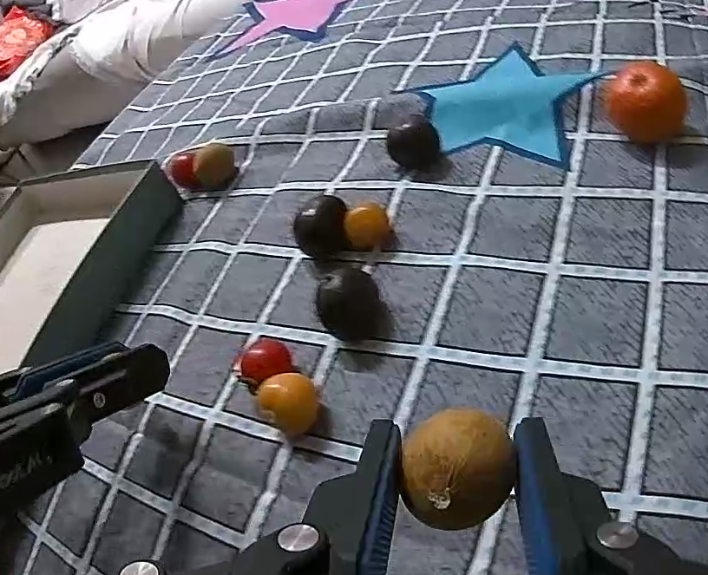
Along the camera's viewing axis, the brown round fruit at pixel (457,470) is 0.10 metres out.
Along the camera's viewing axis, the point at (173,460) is 0.20 metres out.
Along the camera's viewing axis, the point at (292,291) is 0.24 metres out.
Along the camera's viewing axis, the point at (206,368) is 0.23 metres out.
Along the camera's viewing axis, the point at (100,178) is 0.34 metres out.
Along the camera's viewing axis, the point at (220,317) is 0.24 metres out.
